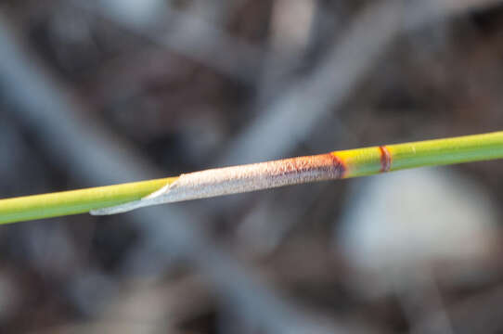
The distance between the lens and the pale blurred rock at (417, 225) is 96 millimeters.
